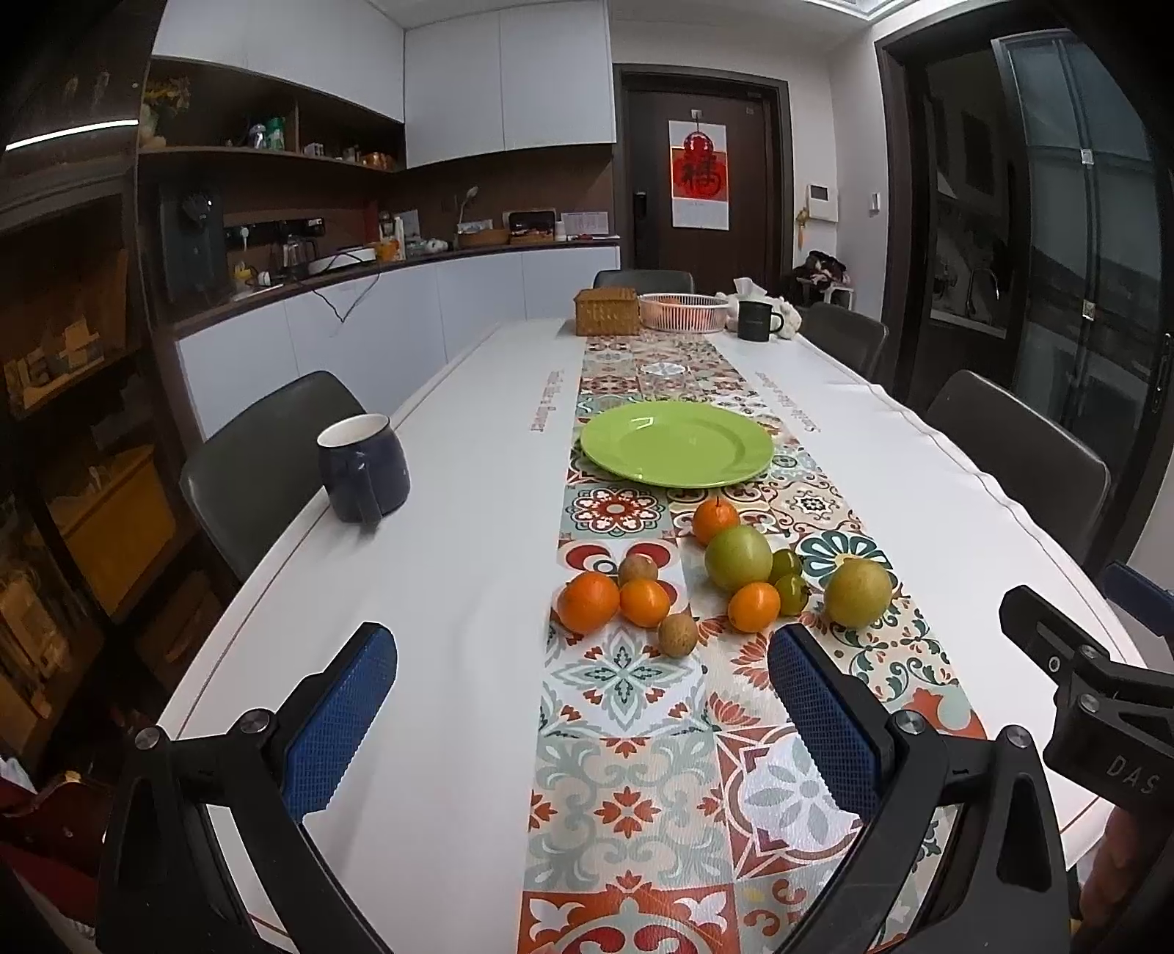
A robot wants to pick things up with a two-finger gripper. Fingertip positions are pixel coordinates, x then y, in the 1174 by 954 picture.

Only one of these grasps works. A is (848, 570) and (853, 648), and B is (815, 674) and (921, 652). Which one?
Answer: A

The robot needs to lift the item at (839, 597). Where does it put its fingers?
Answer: [[805, 599], [899, 612]]

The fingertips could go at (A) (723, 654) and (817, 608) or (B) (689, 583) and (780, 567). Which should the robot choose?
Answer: B

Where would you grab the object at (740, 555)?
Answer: [[710, 594], [795, 571]]

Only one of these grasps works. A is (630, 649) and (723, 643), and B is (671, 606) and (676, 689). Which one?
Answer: A

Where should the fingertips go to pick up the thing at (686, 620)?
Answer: [[641, 666], [707, 622]]

